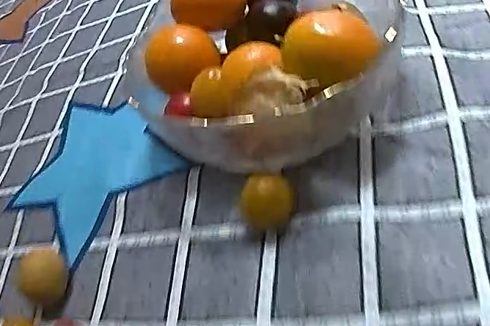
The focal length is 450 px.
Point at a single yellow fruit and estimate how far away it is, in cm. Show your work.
Location: (267, 201)
Edge pixels: (267, 173), (267, 232)
Size in pixels = 232 - 173 = 59 px
Real size ≈ 2.3 cm
Depth = focal length × real size / size in pixels = 450 × 2.3 / 59 = 17.5 cm
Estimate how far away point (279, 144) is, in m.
0.165
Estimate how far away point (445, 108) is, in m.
0.186
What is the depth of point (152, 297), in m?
0.176
